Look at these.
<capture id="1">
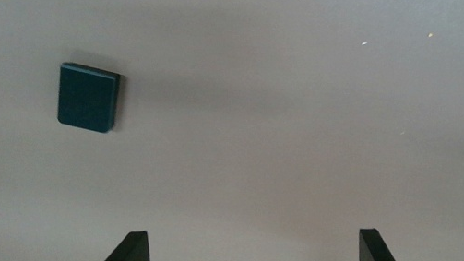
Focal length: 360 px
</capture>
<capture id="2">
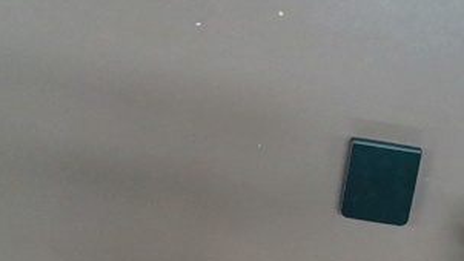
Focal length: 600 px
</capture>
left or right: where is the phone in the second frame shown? right
